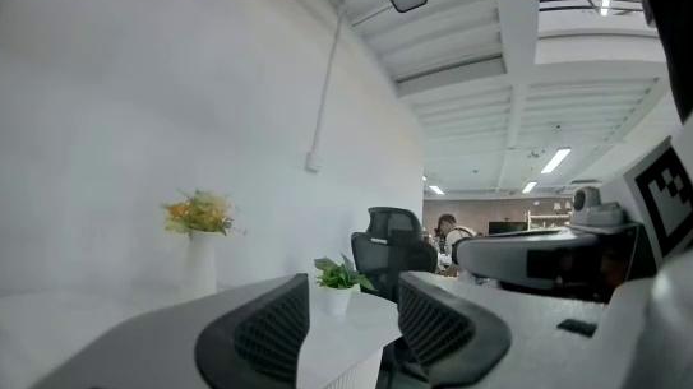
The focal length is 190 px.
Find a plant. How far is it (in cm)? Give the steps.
Location: (341, 278)
Endpoints: (344, 289), (345, 257)
Span in the image = √((345 - 344)² + (289 - 257)²) = 32 px
True span ≈ 10.3 cm
Distance = focal length · true span / span in the image = 190 · 10.3 / 32 = 61.2 cm
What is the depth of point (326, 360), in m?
0.319
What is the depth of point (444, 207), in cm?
634.7
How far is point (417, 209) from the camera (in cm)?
252.8
